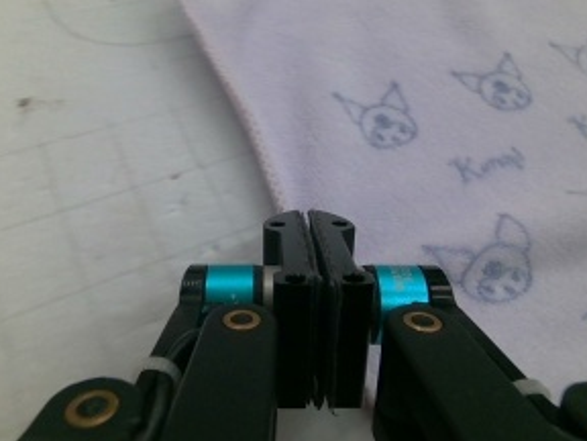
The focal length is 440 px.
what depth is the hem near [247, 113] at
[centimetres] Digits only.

12.6

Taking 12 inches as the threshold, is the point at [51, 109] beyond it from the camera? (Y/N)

N

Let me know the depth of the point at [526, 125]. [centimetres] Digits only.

15.8

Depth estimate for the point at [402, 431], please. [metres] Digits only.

0.071

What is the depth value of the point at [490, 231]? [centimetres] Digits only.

11.8

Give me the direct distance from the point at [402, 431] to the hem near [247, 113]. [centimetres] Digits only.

9.0

